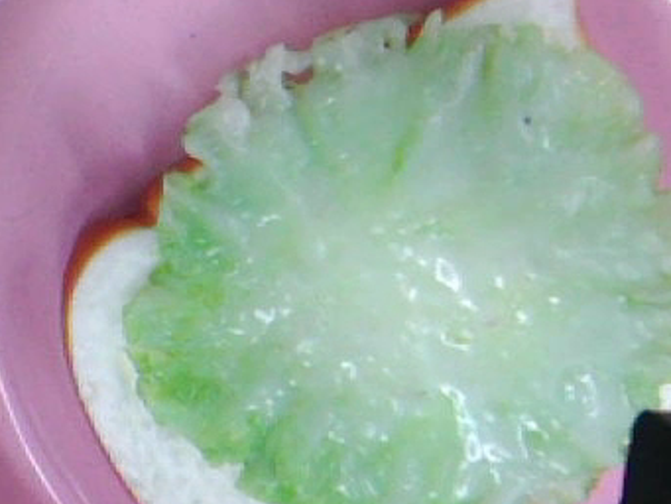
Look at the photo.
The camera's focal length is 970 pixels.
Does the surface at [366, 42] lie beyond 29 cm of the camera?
no

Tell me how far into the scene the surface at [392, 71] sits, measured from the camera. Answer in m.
0.199 m

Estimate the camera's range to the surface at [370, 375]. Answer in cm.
20.9 cm

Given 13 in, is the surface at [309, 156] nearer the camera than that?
yes

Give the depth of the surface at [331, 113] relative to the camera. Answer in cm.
20.0 cm

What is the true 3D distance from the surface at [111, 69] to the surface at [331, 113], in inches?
2.0 in

